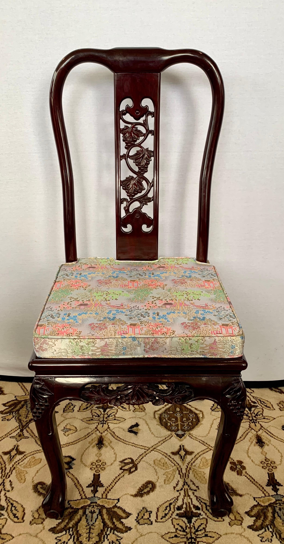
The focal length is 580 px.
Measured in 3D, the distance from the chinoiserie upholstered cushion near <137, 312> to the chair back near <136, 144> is 0.46m.
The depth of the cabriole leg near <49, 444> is 1.36m.
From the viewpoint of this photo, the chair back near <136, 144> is 1.50m away.
